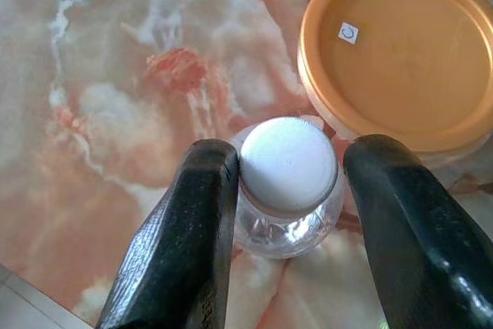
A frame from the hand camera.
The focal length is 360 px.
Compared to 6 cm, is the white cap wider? no
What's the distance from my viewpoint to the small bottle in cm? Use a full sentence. In camera coordinates, the small bottle has a depth of 9.7 cm.
